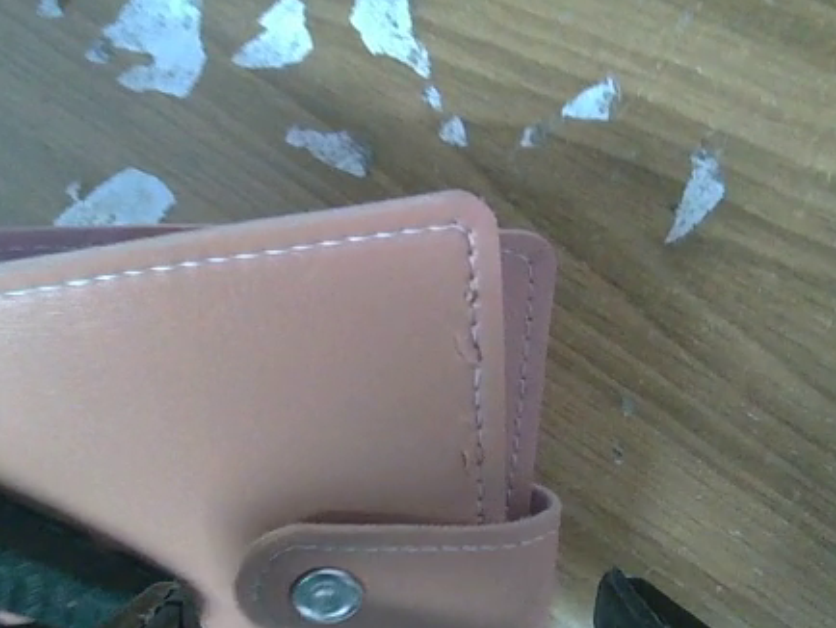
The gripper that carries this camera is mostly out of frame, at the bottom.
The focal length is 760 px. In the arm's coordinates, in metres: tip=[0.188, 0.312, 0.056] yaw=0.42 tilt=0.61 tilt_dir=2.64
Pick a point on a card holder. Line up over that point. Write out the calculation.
Card holder: at (284, 409)
Spot straight below the gripper: (415, 611)
Gap right in the picture ~ -0.009 m
Gap up in the picture ~ 0.028 m
Picture right, in the arm's axes = (cos(yaw), sin(yaw)) = (cos(0.42), sin(0.42)) = (0.913, 0.408)
Picture up, in the arm's axes = (-sin(yaw), cos(yaw)) = (-0.408, 0.913)
Move = gap right * picture right + gap up * picture up = -0.009 * (0.913, 0.408) + 0.028 * (-0.408, 0.913) = (-0.020, 0.022) m
New position = tip + move = (0.188, 0.312) + (-0.020, 0.022) = (0.168, 0.334) m
Distance to move = sqrt((-0.020)**2 + 0.022**2) = 0.030 m
Already lined up (within 0.02 m)? 0.030 >= 0.02, so no
